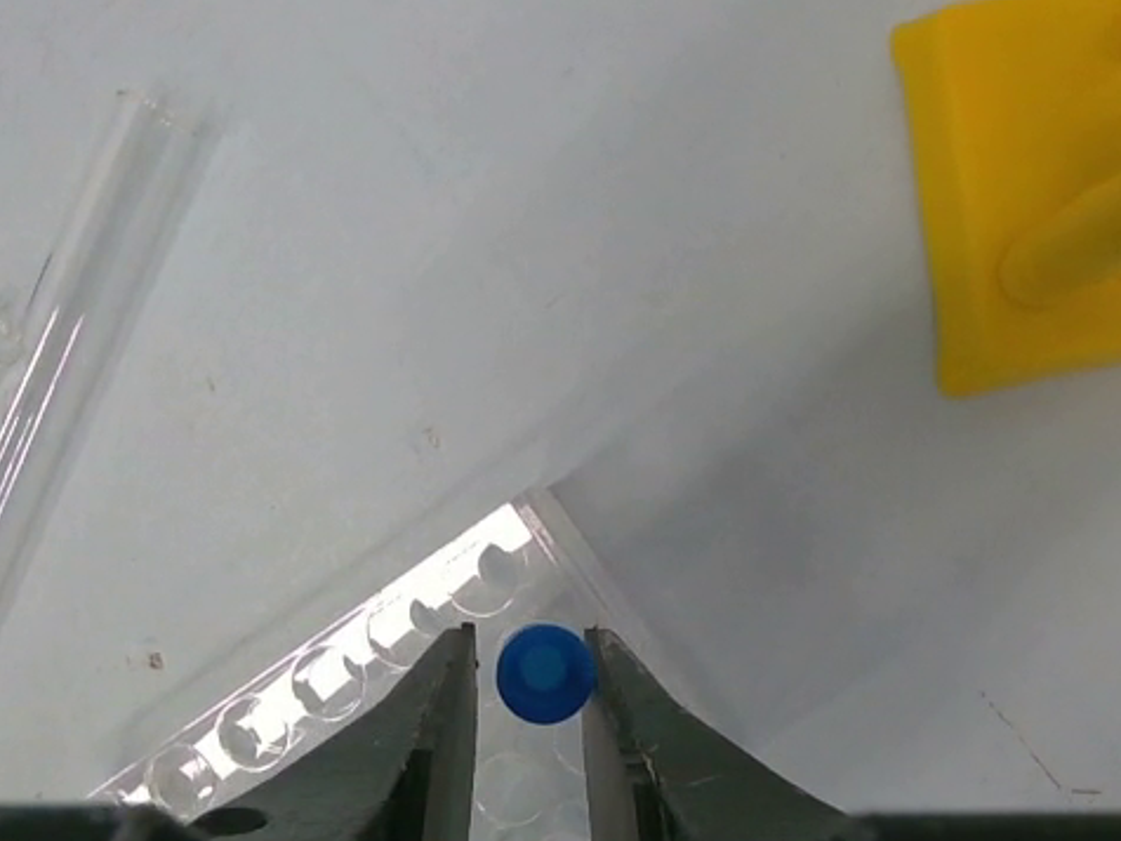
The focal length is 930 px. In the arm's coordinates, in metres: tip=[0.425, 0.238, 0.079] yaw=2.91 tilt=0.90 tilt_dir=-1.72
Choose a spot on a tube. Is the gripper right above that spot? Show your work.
Tube: pixel (95, 276)
Where the gripper would land: (525, 647)
Error right in the picture ≈ -0.108 m
Error up in the picture ≈ 0.080 m
Picture right, in the arm's axes = (cos(yaw), sin(yaw)) = (cos(2.91), sin(2.91)) = (-0.973, 0.230)
Picture up, in the arm's axes = (-sin(yaw), cos(yaw)) = (-0.230, -0.973)
Move = error right * picture right + error up * picture up = -0.108 * (-0.973, 0.230) + 0.080 * (-0.230, -0.973) = (0.087, -0.103) m
New position = tip + move = (0.425, 0.238) + (0.087, -0.103) = (0.512, 0.135) m
Distance to move = sqrt(0.087^2 + (-0.103)^2) = 0.135 m
Lined up (within 0.02 m)? 0.135 >= 0.02, so no
